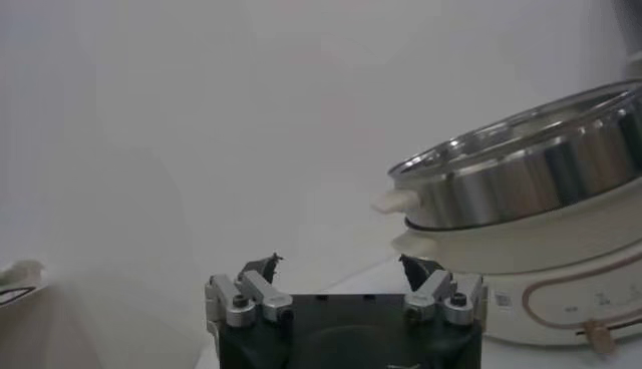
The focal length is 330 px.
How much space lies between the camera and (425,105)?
76.0 cm

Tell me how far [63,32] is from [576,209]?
2.670 feet

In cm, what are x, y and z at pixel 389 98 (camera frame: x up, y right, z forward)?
(20.4, 15.3, 73.9)

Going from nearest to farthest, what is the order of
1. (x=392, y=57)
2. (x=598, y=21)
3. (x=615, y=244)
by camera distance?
(x=615, y=244) → (x=392, y=57) → (x=598, y=21)

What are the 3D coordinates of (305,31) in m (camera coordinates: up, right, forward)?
(0.333, -0.033, 0.695)

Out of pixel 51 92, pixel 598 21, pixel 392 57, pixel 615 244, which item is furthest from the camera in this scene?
pixel 598 21

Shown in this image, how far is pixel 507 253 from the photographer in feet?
1.016

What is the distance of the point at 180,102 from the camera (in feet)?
2.111

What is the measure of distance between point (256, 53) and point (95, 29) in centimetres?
29.4

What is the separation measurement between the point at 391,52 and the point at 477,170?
0.521 m

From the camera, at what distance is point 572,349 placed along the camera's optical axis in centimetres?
30.4

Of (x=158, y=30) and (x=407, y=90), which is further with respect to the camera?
(x=407, y=90)

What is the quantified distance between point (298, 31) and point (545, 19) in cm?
65.3

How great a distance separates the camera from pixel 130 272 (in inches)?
24.98

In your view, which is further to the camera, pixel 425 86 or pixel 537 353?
pixel 425 86

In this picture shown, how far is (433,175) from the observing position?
1.122 ft

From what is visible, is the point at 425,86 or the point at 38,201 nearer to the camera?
the point at 38,201

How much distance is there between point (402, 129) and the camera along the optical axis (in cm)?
74.6

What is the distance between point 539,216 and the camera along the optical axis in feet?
0.937

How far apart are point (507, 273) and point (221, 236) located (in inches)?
20.33

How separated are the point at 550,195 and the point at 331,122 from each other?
1.587ft

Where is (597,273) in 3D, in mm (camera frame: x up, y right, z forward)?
(-72, 240, 284)

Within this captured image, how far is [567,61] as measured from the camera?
85.6cm
